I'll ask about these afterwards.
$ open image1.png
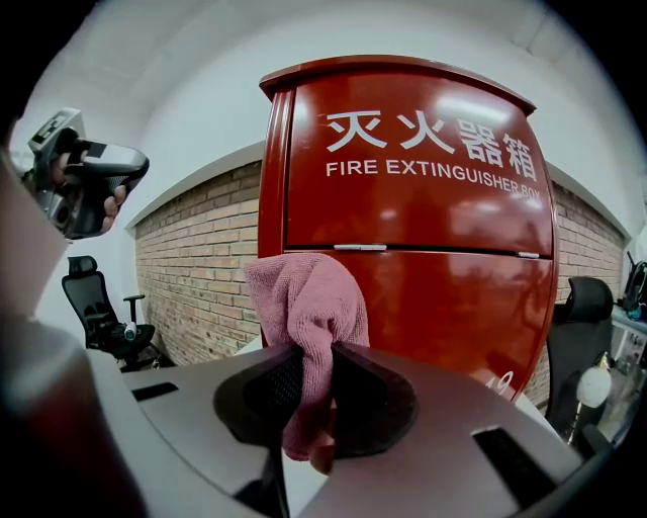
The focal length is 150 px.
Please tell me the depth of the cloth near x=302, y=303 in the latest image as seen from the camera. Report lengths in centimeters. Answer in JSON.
{"estimate_cm": 9.7}
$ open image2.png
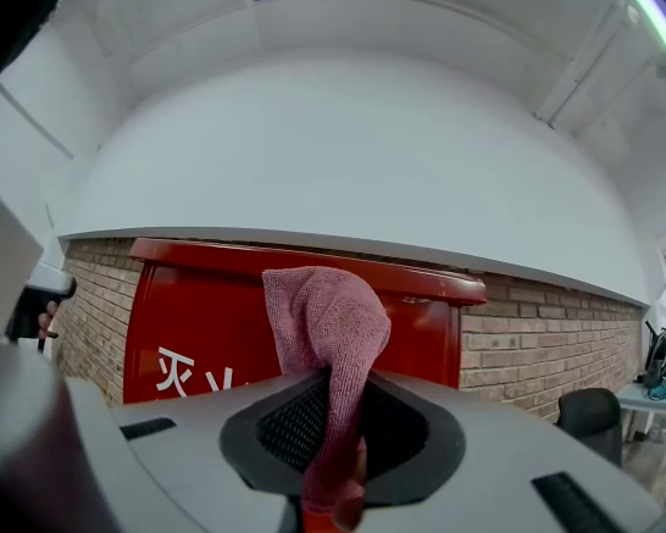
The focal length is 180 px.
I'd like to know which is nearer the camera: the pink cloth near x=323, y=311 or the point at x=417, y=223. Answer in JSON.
{"estimate": "pink cloth near x=323, y=311"}
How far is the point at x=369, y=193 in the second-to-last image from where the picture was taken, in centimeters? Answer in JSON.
{"estimate_cm": 10.0}
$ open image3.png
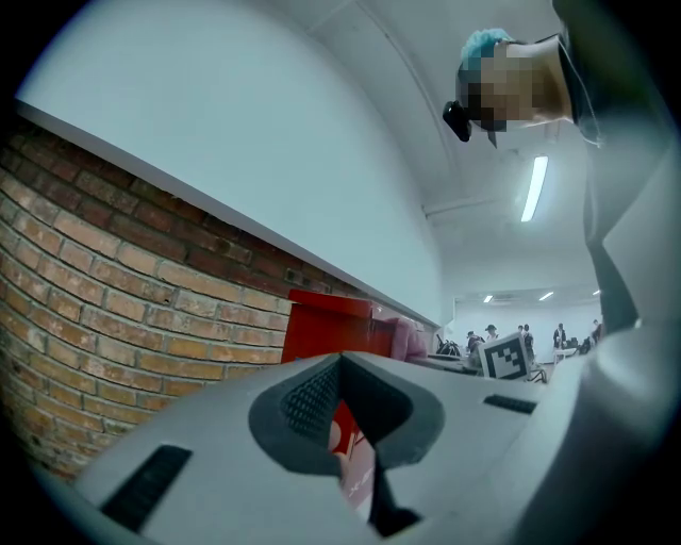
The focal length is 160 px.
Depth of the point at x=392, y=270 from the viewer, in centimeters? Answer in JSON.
{"estimate_cm": 90.7}
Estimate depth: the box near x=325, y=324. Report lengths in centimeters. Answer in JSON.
{"estimate_cm": 24.4}
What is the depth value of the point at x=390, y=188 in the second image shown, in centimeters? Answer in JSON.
{"estimate_cm": 45.5}
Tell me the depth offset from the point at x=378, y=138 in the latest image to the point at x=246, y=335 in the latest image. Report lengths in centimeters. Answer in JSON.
{"estimate_cm": -53.1}
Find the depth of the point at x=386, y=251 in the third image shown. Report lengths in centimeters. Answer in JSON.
{"estimate_cm": 86.6}
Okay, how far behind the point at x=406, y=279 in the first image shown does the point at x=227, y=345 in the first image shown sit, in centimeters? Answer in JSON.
{"estimate_cm": 58.2}
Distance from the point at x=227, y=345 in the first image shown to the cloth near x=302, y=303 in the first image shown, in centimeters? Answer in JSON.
{"estimate_cm": 86.3}
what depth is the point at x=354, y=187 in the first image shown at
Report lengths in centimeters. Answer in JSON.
{"estimate_cm": 10.2}
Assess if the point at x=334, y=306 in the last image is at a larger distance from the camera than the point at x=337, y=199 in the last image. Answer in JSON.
{"estimate": false}
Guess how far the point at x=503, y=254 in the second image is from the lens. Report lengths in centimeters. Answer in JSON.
{"estimate_cm": 39.1}
